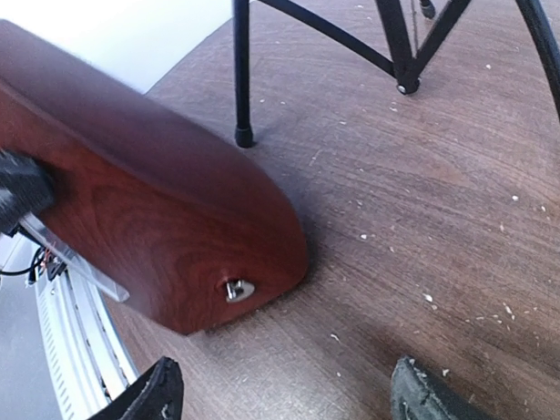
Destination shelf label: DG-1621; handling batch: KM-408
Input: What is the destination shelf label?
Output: The destination shelf label is DG-1621.
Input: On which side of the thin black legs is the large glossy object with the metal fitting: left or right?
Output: Left
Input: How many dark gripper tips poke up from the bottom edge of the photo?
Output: Two tips
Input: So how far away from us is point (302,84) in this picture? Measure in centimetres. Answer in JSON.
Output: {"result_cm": 33.0}
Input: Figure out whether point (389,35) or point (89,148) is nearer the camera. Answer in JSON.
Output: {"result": "point (89,148)"}
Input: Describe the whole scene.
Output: A glossy reddish-brown wooden object with a small metal fitting is tilted over a brown wood-grain surface scattered with pale specks. Thin black legs stand on the surface behind it, and a white slotted strip with some dark wires is at the lower left. Dark gripper tips show along the bottom edge.
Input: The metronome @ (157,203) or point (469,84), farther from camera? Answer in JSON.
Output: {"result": "point (469,84)"}
